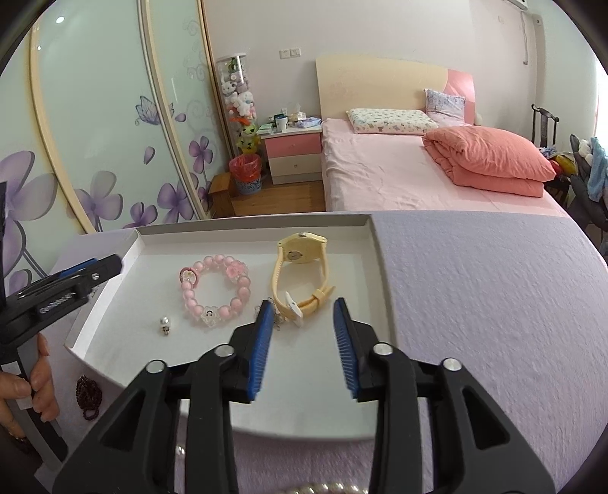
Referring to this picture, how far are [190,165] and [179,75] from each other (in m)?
0.684

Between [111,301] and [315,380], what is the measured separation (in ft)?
0.889

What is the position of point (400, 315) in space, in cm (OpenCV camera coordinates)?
(8.4, 6.0, 18.6)

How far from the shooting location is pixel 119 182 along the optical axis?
80.8 centimetres

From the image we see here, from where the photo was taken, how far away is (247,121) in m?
1.722

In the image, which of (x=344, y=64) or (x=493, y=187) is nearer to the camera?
(x=493, y=187)

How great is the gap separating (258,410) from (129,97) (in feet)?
4.481

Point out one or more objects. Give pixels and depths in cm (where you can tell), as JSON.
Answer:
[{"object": "pink bead bracelet", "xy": [215, 291]}, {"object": "yellow watch", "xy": [302, 266], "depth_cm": 23.8}]

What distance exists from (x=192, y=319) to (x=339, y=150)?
4.205 feet

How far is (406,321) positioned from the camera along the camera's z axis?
0.594 feet

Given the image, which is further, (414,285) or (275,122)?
(275,122)

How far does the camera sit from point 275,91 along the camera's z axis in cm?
169.7

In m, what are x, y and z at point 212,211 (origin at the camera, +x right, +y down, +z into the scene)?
(-0.697, -0.273, 1.704)

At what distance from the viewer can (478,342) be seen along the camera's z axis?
15.0 cm

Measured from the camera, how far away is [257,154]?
6.247 feet

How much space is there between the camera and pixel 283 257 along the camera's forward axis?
22.7cm

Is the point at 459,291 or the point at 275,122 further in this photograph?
the point at 275,122

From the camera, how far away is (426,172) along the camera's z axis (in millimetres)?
1008
